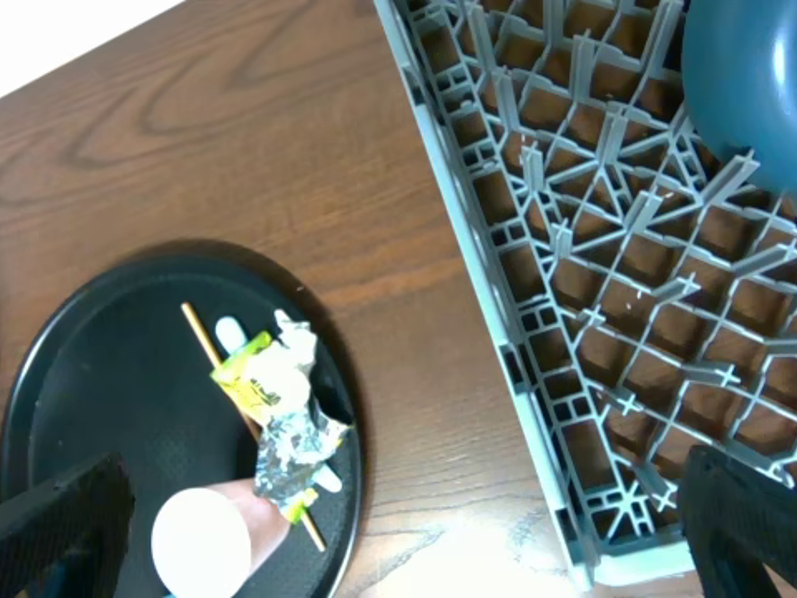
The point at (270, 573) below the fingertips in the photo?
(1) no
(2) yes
2
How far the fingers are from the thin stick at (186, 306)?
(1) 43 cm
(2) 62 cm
1
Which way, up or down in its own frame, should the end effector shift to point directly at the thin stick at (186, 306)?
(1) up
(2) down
2
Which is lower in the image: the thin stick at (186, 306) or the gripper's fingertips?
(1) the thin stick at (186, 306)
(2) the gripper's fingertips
2
